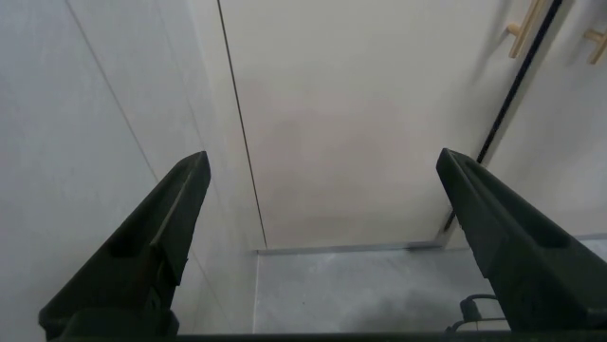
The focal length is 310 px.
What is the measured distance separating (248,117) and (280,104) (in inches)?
2.18

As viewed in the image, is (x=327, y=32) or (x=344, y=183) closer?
(x=327, y=32)

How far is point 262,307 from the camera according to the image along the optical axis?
70.1cm

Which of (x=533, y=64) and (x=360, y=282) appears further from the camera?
(x=360, y=282)

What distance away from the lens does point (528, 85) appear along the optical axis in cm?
44.7

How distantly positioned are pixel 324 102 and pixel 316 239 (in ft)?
1.188

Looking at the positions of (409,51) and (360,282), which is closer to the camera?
(409,51)

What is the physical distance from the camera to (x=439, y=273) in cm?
76.2

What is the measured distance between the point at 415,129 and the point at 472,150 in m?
0.124

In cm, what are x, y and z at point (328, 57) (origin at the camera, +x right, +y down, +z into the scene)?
(3.5, -15.2, 40.1)

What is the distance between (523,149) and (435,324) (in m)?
0.414

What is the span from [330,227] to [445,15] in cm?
44.6

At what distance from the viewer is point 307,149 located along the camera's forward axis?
509 millimetres

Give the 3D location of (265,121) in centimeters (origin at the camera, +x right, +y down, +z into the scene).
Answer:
(-5.6, -8.1, 47.4)

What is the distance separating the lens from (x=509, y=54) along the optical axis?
404 mm

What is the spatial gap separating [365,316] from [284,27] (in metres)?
0.611

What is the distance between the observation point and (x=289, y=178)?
1.829ft

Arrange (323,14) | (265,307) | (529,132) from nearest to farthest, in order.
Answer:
(323,14)
(529,132)
(265,307)

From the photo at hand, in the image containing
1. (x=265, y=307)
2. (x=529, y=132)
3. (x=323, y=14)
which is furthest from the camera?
(x=265, y=307)

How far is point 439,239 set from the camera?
0.739 meters

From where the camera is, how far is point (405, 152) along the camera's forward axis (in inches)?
20.63

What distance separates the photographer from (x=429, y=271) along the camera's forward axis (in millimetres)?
765

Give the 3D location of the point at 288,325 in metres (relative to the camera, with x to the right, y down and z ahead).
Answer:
(-0.028, 0.332, 0.677)
